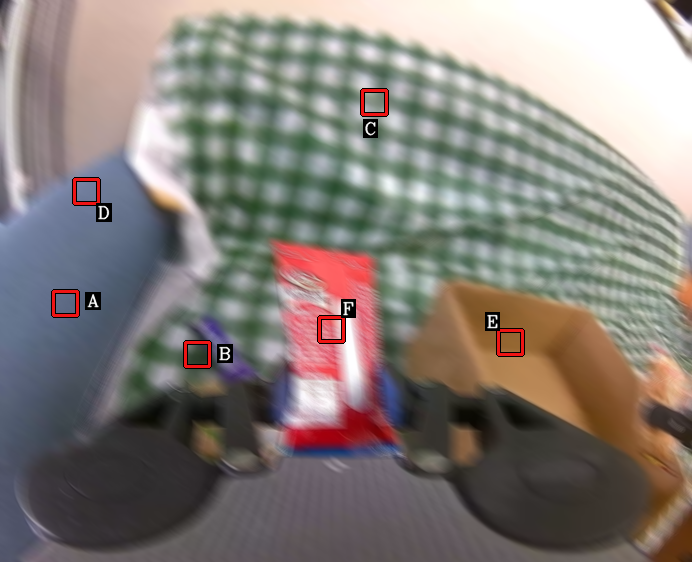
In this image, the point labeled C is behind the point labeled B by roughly 12 cm.
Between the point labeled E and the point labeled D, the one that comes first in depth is the point labeled D.
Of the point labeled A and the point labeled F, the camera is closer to the point labeled F.
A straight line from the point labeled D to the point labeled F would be 33 cm long.
